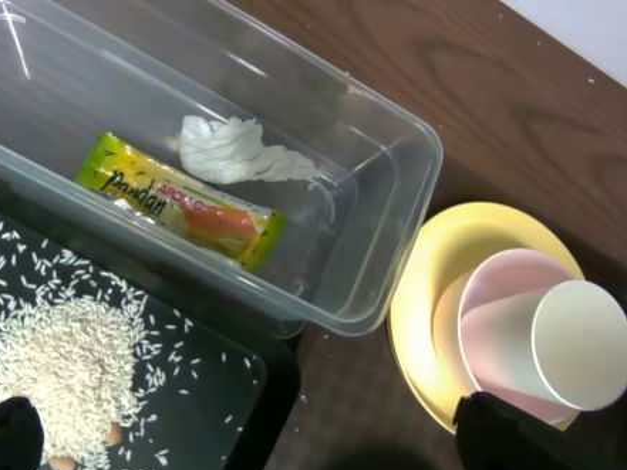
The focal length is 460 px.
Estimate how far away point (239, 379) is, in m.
0.312
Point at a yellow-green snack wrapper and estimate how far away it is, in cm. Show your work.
Position in the image: (231, 226)
Endpoints: (91, 155), (271, 245)
Size in the image = sqrt((271 - 91)^2 + (245 - 155)^2) = 201 px
Actual size ≈ 13.2 cm
Depth = focal length * actual size / size in the image = 460 * 13.2 / 201 = 30.2 cm
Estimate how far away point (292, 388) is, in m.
0.306
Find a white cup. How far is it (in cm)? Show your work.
Position in the image: (549, 335)
Endpoints: (535, 291), (564, 404)
Size in the image = sqrt((564 - 535)^2 + (404 - 291)^2) = 117 px
Actual size ≈ 6.7 cm
Depth = focal length * actual size / size in the image = 460 * 6.7 / 117 = 26.3 cm
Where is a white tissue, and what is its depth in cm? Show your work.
Position in the image: (223, 154)
Endpoints: (179, 148), (301, 155)
Size in the image = sqrt((301 - 179)^2 + (155 - 148)^2) = 122 px
Actual size ≈ 8.5 cm
Depth = focal length * actual size / size in the image = 460 * 8.5 / 122 = 32.0 cm
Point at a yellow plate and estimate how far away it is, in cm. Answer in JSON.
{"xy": [474, 229], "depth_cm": 36.7}
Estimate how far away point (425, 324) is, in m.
0.344
